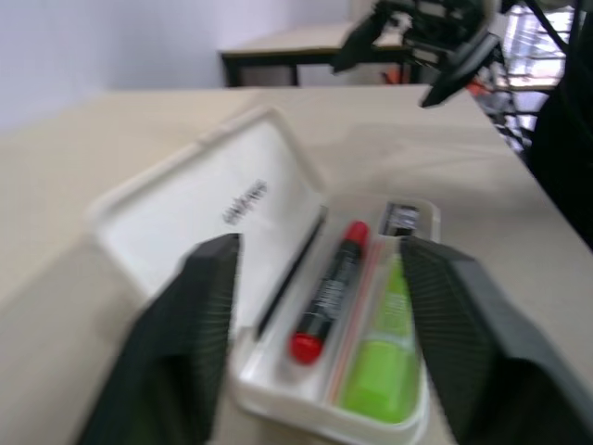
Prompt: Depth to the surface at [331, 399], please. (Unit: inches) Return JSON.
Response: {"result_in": 6.4}

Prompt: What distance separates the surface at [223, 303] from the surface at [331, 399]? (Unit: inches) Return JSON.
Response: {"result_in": 4.3}

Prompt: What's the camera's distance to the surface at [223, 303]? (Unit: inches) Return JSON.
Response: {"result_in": 3.1}

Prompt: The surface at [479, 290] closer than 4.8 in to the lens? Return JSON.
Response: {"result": true}

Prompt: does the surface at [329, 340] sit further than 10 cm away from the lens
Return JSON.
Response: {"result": true}

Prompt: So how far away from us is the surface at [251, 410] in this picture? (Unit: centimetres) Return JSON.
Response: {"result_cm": 15.8}

